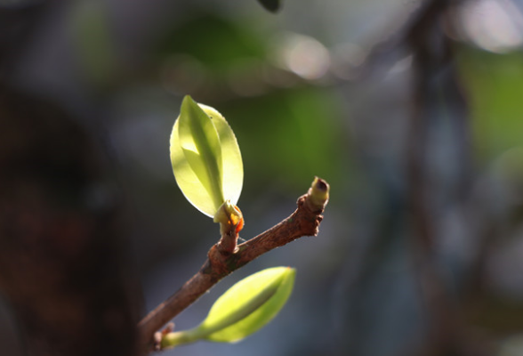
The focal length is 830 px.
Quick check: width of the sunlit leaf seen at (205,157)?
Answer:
1.5 cm
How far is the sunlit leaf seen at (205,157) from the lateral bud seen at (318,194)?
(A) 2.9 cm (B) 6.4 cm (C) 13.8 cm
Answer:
(A) 2.9 cm
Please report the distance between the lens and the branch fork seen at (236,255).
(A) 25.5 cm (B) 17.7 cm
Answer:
(B) 17.7 cm
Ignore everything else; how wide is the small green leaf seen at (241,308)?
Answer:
1.1 cm
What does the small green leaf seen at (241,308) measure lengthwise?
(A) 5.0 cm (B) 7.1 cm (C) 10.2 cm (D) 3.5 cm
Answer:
(D) 3.5 cm
